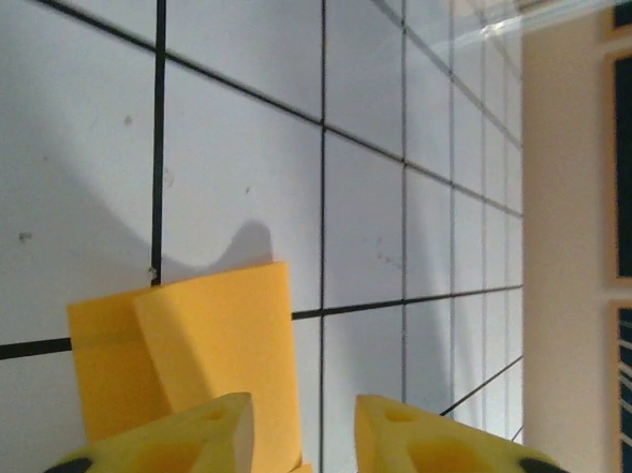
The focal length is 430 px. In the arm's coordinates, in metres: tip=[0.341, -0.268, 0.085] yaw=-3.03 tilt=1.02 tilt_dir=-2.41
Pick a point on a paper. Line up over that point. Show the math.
Paper: at (207, 343)
Going straight down, the gripper lands at: (122, 371)
Offset right in the image: about 0.035 m
Offset up in the image: about 0.006 m
Image right, in the arm's axes = (cos(yaw), sin(yaw)) = (cos(-3.03), sin(-3.03)) = (-0.994, -0.111)
Image up, in the arm's axes = (-sin(yaw), cos(yaw)) = (0.111, -0.994)
Move = offset right * image right + offset up * image up = 0.035 * (-0.994, -0.111) + 0.006 * (0.111, -0.994) = (-0.034, -0.010) m
Target = tip + move = (0.341, -0.268) + (-0.034, -0.010) = (0.307, -0.278) m
Distance to move = sqrt((-0.034)^2 + (-0.010)^2) = 0.035 m
Lined up to begin with (within 0.02 m)? 0.035 >= 0.02, so no
